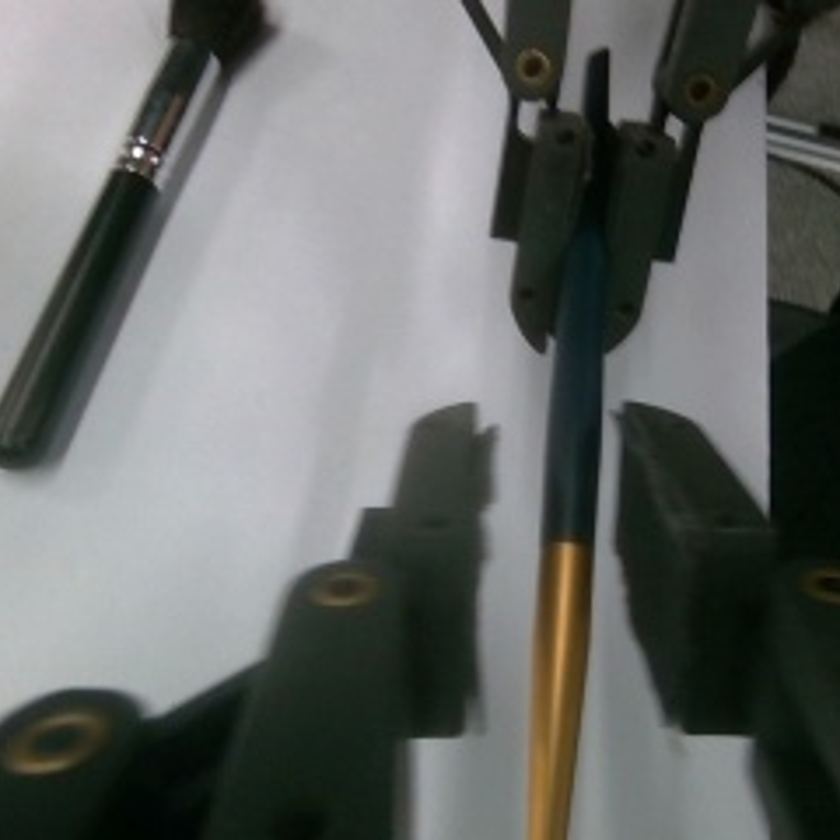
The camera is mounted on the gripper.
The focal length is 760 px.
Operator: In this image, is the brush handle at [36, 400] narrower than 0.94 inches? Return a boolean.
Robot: True
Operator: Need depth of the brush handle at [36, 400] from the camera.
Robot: Close to 6 inches.
